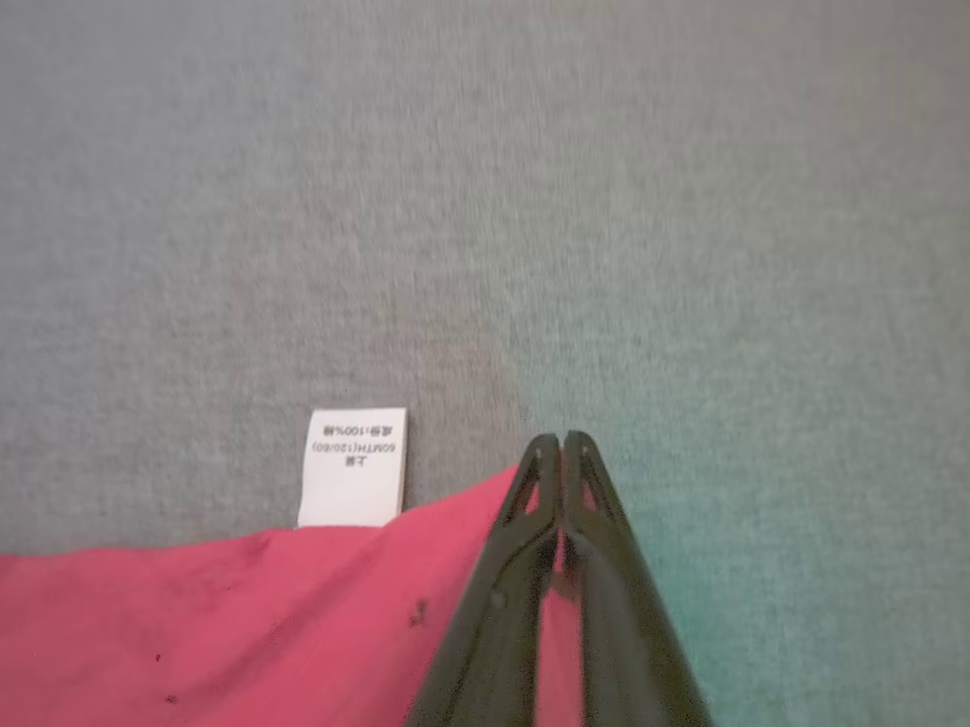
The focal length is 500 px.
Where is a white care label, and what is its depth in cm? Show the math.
Pixel: (352, 468)
Endpoints: (350, 525), (355, 409)
Size in the image = sqrt((355 - 350)**2 + (525 - 409)**2) = 116 px
True size ~ 3.2 cm
Distance from the camera = focal length * true size / size in the image = 500 * 3.2 / 116 = 13.8 cm
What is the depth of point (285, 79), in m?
0.161
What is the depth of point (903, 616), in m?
0.140
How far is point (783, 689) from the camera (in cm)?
13.7
